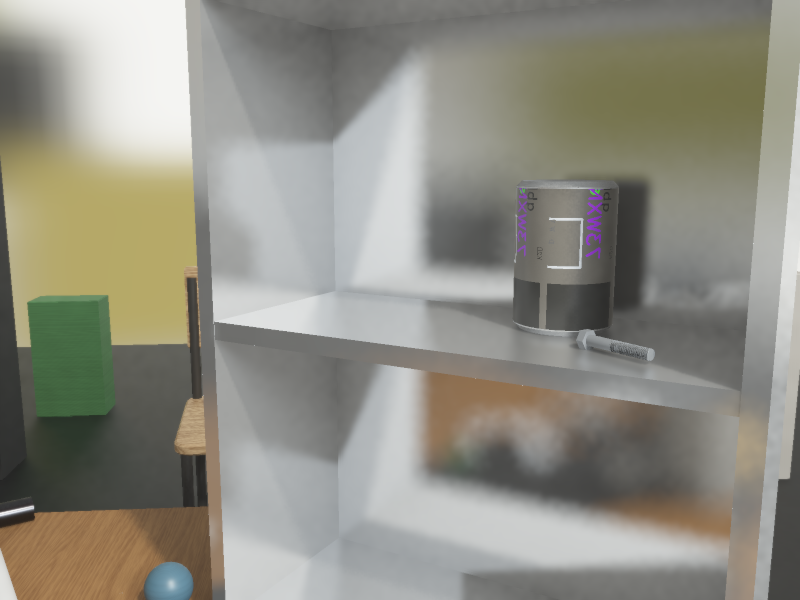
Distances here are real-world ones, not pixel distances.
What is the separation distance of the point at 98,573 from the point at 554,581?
0.439 m

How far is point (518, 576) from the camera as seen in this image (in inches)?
27.75

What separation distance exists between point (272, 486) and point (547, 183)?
363mm

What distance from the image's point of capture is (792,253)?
18.98 inches

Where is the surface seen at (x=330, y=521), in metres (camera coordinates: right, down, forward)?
(-0.070, 0.223, 0.785)

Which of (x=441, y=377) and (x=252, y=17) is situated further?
(x=441, y=377)

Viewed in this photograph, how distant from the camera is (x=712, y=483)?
607mm

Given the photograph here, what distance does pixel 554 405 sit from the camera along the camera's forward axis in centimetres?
66.2

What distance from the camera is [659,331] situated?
22.68 inches

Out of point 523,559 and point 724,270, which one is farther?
point 523,559

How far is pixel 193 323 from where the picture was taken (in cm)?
225.2

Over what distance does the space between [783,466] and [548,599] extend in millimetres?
2521

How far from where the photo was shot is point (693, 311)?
1.950 feet

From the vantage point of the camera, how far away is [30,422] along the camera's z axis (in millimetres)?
3481

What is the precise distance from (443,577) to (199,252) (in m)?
0.374

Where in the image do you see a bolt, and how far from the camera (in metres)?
(613, 346), 0.500 metres

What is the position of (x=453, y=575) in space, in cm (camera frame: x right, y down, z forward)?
(5.0, 25.8, 72.8)

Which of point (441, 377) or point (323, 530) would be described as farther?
point (323, 530)
